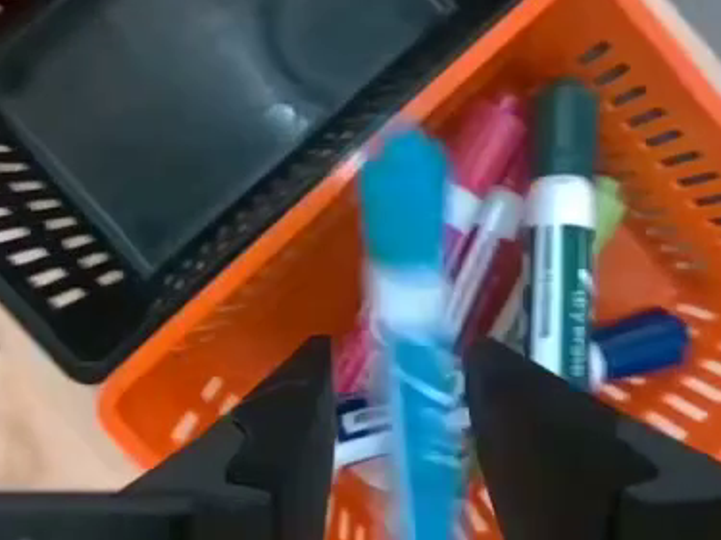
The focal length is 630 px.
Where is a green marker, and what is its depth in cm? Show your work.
Position in the image: (566, 104)
Endpoints: (529, 234), (592, 235)
Apparent span = √((592 - 529)² + (235 - 234)²) = 63 px
Physical span ≈ 1.6 cm
Distance = focal length × physical span / apparent span = 630 × 1.6 / 63 = 16.0 cm
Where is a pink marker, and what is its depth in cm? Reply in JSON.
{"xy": [489, 139], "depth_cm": 16.8}
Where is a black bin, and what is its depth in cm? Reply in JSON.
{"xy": [100, 66], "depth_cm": 18.6}
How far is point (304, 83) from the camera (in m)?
0.190
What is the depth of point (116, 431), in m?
0.135
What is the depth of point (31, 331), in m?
0.138
